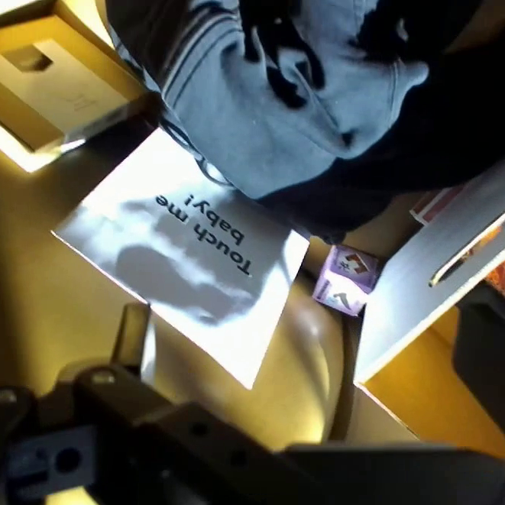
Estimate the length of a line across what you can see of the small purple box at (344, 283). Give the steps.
True span ~ 8.8 cm
Edge pixels: (334, 308), (359, 250)
Span in pixels = sqrt((359 - 334)**2 + (308 - 250)**2) = 63 px
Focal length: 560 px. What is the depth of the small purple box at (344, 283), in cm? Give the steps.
Depth = focal length * true span / span in pixels = 560 * 8.8 / 63 = 78.2 cm
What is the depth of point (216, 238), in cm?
61.6
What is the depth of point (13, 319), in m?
0.482
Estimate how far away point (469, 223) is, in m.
0.592
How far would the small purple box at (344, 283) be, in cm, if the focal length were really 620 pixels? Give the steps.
Depth = focal length * true span / span in pixels = 620 * 8.8 / 63 = 86.6 cm
